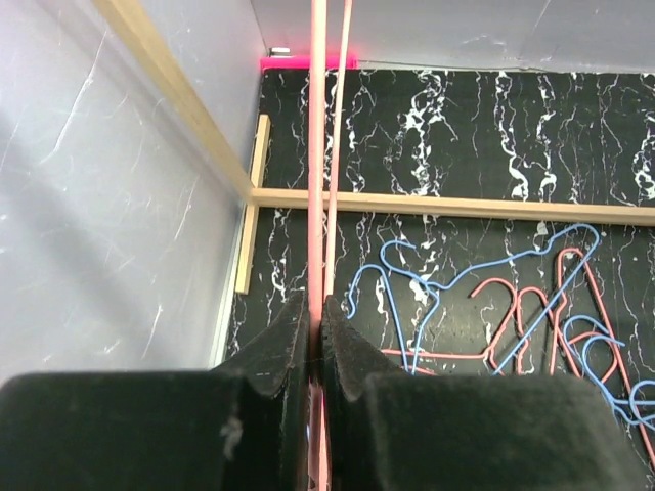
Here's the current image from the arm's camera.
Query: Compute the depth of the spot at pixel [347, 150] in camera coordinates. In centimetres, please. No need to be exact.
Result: 61 cm
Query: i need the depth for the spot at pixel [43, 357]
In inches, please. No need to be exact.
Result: 11 in
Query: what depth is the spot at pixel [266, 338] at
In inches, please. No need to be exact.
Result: 4 in
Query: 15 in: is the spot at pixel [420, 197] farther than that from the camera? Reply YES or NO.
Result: YES
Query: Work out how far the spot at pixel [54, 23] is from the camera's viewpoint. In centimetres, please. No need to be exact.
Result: 25 cm
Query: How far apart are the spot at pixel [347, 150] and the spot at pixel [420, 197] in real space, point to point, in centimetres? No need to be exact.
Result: 14 cm
